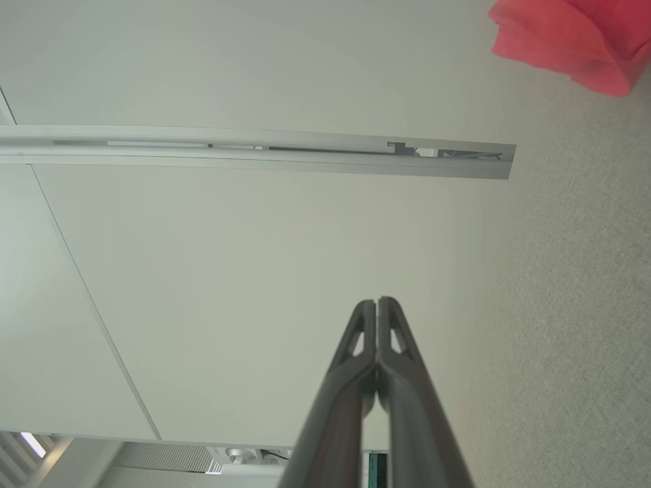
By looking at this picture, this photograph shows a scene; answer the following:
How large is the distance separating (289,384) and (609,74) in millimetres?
1042

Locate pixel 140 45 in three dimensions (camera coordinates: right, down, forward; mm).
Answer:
(-327, -354, 698)

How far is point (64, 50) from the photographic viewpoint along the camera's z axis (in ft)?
2.38

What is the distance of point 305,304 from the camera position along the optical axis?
895 millimetres

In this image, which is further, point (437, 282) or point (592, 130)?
point (437, 282)

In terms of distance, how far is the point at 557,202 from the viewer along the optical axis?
250mm

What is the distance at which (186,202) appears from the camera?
820 millimetres

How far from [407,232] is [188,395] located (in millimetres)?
846

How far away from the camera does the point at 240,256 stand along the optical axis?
0.86 metres

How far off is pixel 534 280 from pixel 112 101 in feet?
2.67

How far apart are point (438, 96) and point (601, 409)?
1.969 ft

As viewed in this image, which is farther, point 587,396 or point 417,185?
point 417,185

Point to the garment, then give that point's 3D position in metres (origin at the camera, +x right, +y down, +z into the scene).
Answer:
(581, 35), at (0.107, -0.089, 0.139)

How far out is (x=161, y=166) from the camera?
0.80 m

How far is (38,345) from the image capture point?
3.522ft

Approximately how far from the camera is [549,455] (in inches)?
8.73

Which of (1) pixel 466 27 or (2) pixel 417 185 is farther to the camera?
(2) pixel 417 185

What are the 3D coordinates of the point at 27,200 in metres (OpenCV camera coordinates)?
(-0.663, -0.094, 0.869)
